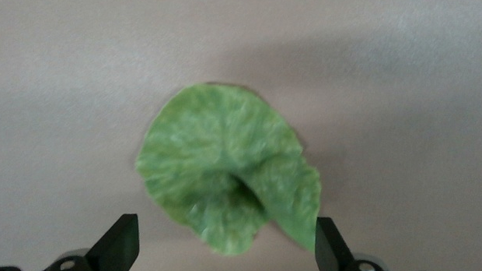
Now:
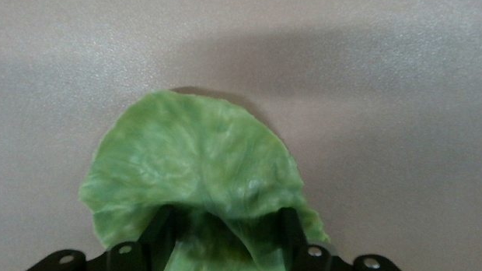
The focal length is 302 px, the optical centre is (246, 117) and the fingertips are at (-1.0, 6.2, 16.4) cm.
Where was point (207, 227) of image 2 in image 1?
[227, 182]
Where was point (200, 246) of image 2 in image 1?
[225, 198]
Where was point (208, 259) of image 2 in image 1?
[231, 208]
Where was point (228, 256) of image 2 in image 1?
[246, 206]
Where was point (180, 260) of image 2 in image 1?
[210, 209]
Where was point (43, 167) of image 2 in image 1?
[105, 148]
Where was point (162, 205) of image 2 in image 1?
[194, 172]
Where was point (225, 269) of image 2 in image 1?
[244, 215]
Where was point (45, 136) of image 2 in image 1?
[105, 126]
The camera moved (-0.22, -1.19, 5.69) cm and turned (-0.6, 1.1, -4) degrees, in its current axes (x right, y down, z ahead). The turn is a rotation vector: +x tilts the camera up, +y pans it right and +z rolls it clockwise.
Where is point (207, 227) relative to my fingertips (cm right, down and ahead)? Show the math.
In image 1: (227, 182)
Lens distortion: small
Without the rotation = (227, 182) rotated by (0.6, -1.1, 4) degrees = (217, 177)
Parallax in y = 177 − 227 = -50 px
Pixels from centre = 177 − 117 = 60 px
Depth = (focal length × move down − pixels from centre × move ahead) ÷ parallax = (302 × (-1.19) − 60 × 5.69) ÷ (-50) = (-359.38 − 341.4) ÷ (-50) = -700.78 ÷ (-50) = 14.0 cm
Right of the camera = (x − centre x) × depth ÷ focal length = (207 − 246) × 14.0 ÷ 302 = -1.8 cm
Down from the camera = (y − centre y) × depth ÷ focal length = (227 − 117) × 14.0 ÷ 302 = 5.1 cm
Offset = (right, down, depth) − fingertips = (-1.8, 5.1, 14.0) − (-1.0, 6.2, 16.4) = (-0.8, -1.1, -2.4) cm
Is that point where the fingertips would close? maybe
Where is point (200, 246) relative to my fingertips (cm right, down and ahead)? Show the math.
In image 1: (225, 198)
Lens distortion: small
Without the rotation = (225, 198) rotated by (0.6, -1.1, 4) degrees = (214, 193)
Parallax in y = 193 − 246 = -53 px
Pixels from centre = 193 − 117 = 76 px
Depth = (focal length × move down − pixels from centre × move ahead) ÷ parallax = (302 × (-1.19) − 76 × 5.69) ÷ (-53) = (-359.38 − 432.44) ÷ (-53) = -791.82 ÷ (-53) = 14.9 cm
Right of the camera = (x − centre x) × depth ÷ focal length = (200 − 246) × 14.9 ÷ 302 = -2.3 cm
Down from the camera = (y − centre y) × depth ÷ focal length = (246 − 117) × 14.9 ÷ 302 = 6.4 cm
Offset = (right, down, depth) − fingertips = (-2.3, 6.4, 14.9) − (-1.0, 6.2, 16.4) = (-1.3, 0.2, -1.5) cm
Is that point where the fingertips would close? yes
